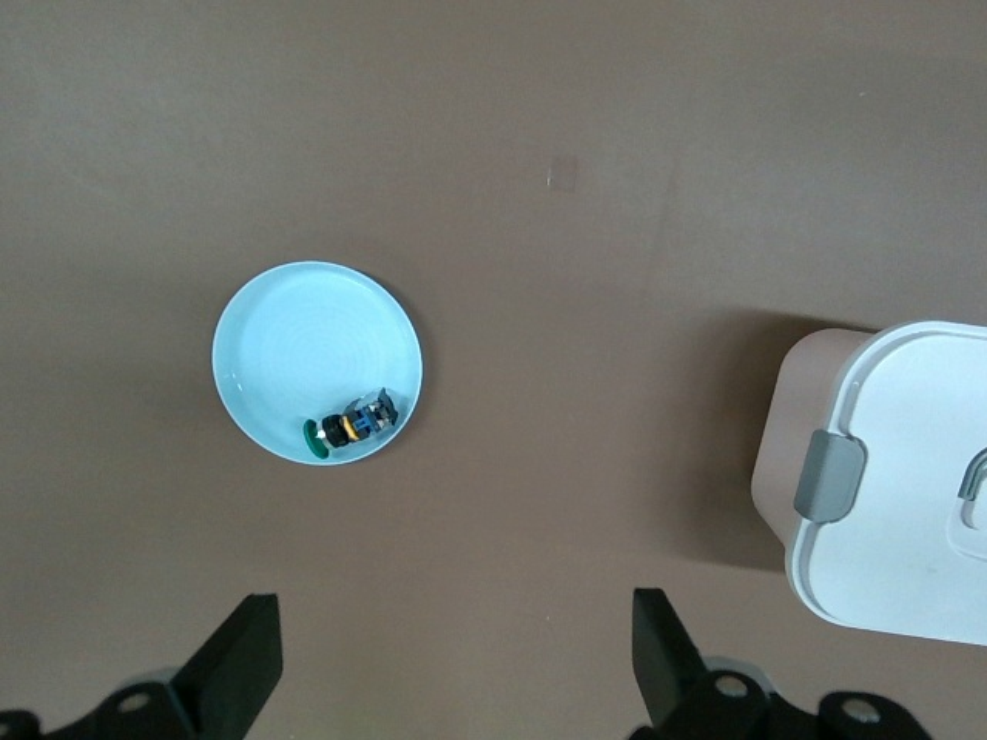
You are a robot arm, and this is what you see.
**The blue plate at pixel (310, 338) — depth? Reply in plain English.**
540 millimetres from the camera.

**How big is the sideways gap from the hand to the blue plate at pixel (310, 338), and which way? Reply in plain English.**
I'd say 160 millimetres to the left.

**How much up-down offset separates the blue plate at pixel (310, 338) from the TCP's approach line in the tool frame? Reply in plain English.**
64 millimetres up in the wrist view.

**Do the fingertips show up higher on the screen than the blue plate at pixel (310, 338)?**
No.

